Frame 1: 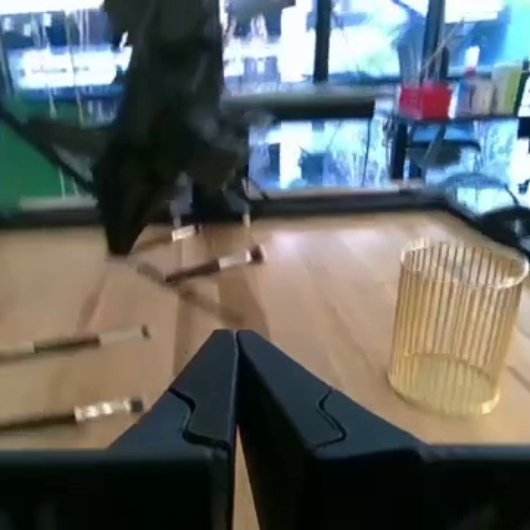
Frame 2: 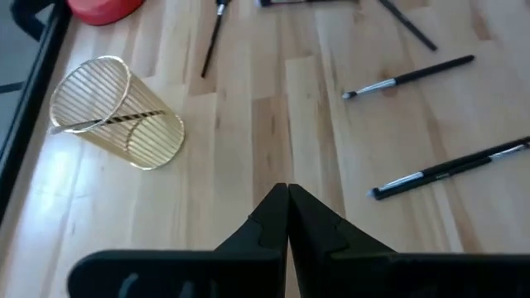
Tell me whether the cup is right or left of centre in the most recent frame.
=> left
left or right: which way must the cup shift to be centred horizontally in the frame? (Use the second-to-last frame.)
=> left
